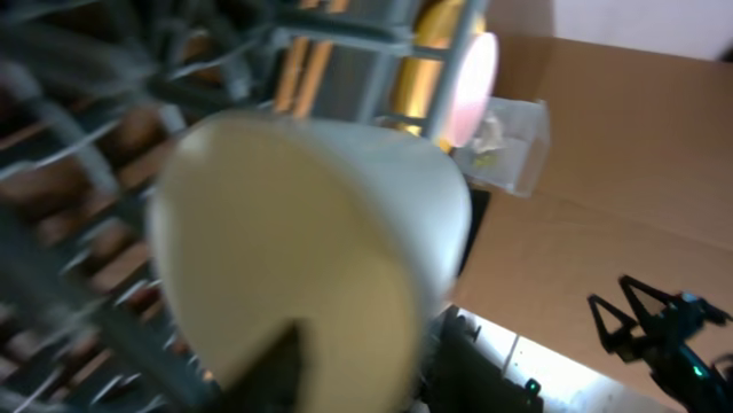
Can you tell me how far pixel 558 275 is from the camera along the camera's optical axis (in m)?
1.03

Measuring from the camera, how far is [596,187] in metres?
0.98

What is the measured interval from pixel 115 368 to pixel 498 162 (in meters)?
0.64

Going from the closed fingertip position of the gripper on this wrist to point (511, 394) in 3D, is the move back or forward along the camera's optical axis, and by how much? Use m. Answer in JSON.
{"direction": "back", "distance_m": 0.036}

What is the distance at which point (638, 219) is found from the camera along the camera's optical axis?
0.94 meters

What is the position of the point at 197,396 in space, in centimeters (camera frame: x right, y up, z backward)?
(-6.7, -7.3, -14.3)

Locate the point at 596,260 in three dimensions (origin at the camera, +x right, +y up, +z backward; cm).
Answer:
(60.5, -14.3, -98.6)

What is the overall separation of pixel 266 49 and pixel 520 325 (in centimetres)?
109.0

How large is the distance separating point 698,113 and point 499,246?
22.49 inches

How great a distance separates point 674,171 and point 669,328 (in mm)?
608

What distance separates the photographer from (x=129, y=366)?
0.15 meters

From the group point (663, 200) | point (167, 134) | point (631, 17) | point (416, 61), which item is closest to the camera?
point (167, 134)

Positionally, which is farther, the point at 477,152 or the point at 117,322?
the point at 477,152

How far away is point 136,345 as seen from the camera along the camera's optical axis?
0.506 ft

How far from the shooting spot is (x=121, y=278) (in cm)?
18.2

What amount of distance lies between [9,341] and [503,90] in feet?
2.46

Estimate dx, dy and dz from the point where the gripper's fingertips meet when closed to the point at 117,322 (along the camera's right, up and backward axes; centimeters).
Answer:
(-10.9, -1.7, -6.5)

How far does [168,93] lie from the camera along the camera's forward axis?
0.485ft

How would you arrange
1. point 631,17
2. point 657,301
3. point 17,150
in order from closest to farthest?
point 17,150 → point 657,301 → point 631,17

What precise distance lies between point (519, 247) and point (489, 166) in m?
0.50

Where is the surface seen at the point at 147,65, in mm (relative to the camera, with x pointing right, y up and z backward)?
(-90, 57, -149)

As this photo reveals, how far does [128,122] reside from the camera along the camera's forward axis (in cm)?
15.9

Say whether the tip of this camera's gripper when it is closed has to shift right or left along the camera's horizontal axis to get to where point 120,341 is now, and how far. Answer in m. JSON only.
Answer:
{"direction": "left", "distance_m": 0.104}

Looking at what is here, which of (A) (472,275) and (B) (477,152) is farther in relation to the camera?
(A) (472,275)

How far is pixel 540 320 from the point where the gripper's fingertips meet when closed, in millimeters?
1106

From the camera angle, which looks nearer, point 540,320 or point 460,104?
point 460,104

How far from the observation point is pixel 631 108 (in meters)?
0.95
